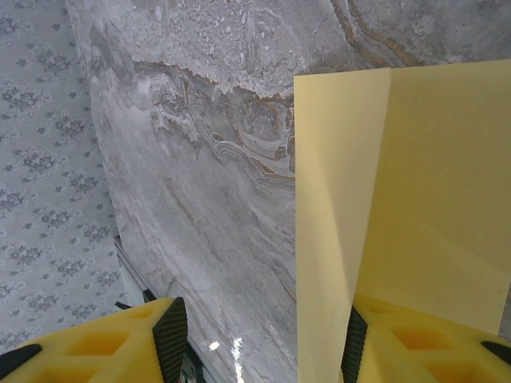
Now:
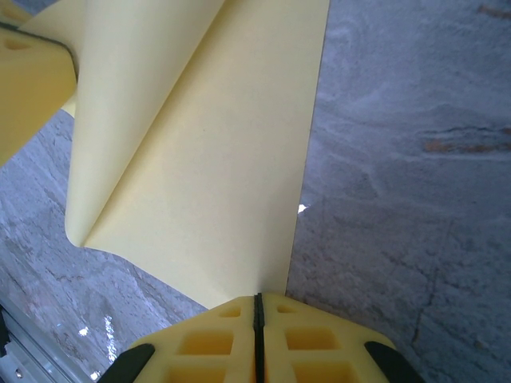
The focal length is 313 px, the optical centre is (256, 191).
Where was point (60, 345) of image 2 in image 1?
out of view
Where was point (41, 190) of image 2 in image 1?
[258, 323]
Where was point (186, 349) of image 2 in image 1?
on the gripper
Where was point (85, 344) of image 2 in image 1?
out of view
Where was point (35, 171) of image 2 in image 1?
[255, 312]
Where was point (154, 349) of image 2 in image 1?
on the gripper
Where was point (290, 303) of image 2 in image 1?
on the gripper
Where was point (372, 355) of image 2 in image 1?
on the gripper
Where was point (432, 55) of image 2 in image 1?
out of view
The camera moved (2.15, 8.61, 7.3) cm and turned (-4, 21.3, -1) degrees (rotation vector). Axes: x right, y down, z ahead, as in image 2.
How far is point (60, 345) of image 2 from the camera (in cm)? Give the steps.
In image 1: out of view, so can't triangulate
Depth by eye ≈ 22.0 cm
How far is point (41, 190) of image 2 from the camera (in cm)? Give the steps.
In image 1: (258, 323)
Lens distortion: small
Without the rotation = (258, 323) rotated by (4, -21.3, 1) degrees = (136, 305)
Parallax in y = 305 - 190 = 115 px
Pixels from centre = 305 - 191 = 114 px
Depth = (focal length · move down - pixels from centre · move ahead) / parallax = (313 · 8.61 - 114 · 7.3) / 115 = (2694.93 - 832.2) / 115 = 1862.73 / 115 = 16.2 cm
